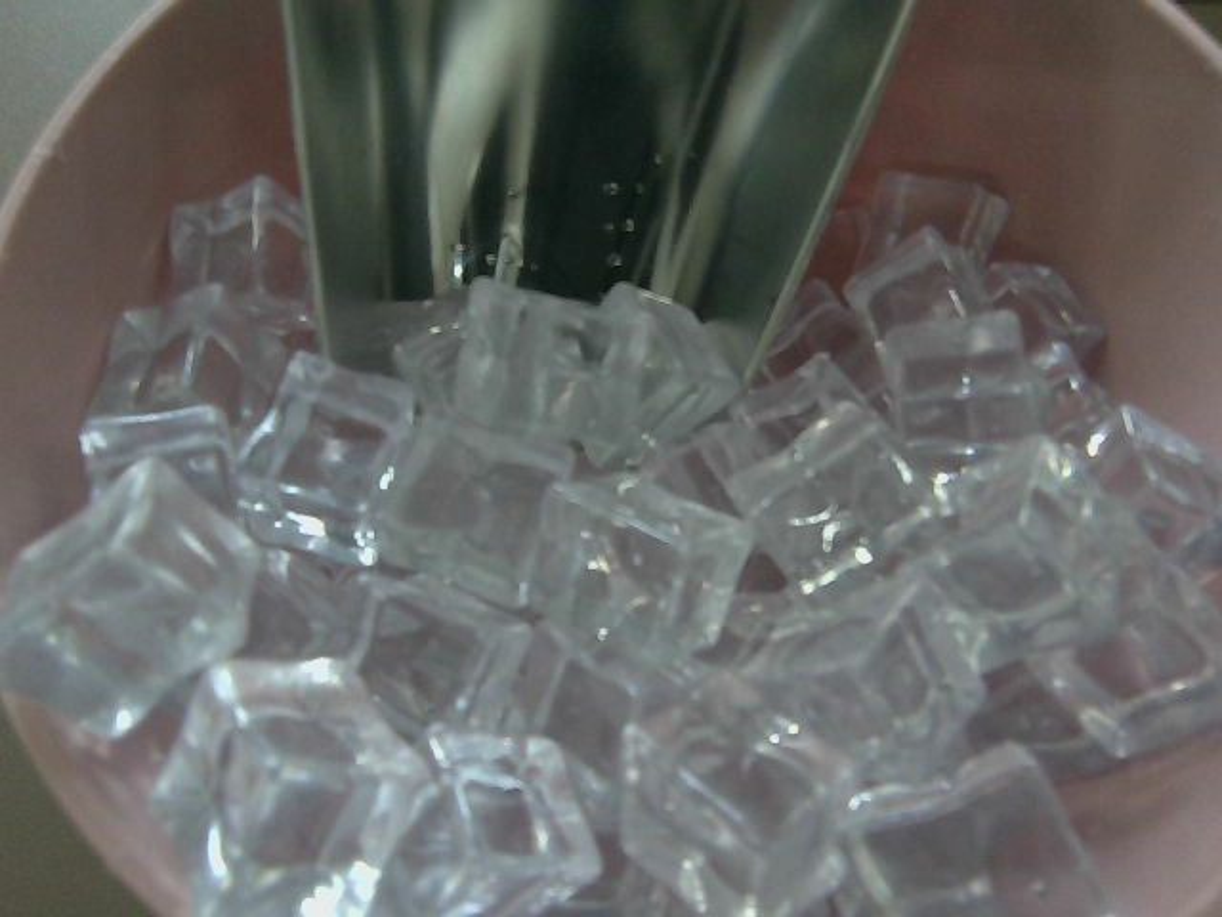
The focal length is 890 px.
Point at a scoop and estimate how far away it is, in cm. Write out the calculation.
Pixel: (566, 148)
Edge pixels: (302, 188), (839, 188)
Size in pixels = 839 - 302 = 537 px
Physical size: about 9.8 cm
Distance from the camera = focal length * physical size / size in pixels = 890 * 9.8 / 537 = 16.2 cm
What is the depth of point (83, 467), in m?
0.154
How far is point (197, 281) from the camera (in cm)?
16.1
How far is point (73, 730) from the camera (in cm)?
11.7
